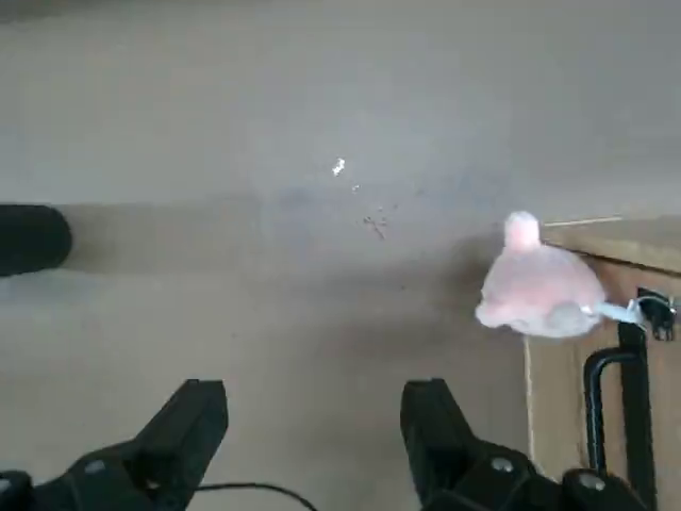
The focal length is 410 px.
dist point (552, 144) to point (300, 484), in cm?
around 58.7cm
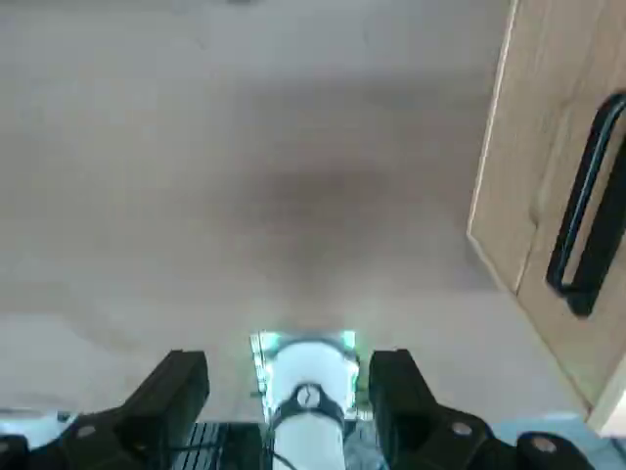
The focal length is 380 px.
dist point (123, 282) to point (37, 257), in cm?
around 13.9cm
